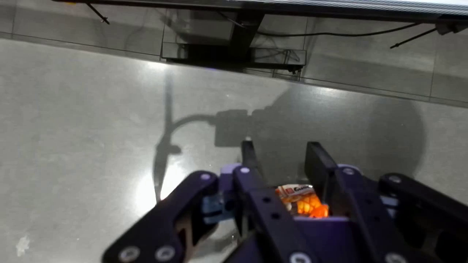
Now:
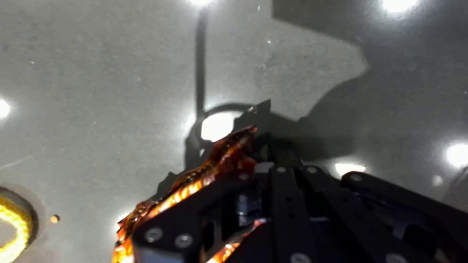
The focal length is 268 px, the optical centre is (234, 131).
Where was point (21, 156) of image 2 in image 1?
out of view
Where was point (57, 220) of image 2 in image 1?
out of view
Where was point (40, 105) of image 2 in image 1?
out of view
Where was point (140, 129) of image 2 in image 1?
out of view
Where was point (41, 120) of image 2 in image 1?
out of view
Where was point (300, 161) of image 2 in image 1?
on the gripper
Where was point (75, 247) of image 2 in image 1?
out of view
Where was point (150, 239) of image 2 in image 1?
on the gripper
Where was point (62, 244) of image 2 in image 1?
out of view
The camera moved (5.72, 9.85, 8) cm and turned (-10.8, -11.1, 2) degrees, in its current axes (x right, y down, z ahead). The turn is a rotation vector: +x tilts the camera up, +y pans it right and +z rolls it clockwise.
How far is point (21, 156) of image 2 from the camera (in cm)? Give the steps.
In image 1: out of view, so can't triangulate
Depth ~ 20.4 cm
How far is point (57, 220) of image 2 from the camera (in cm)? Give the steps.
In image 1: out of view, so can't triangulate
Depth ~ 21.1 cm
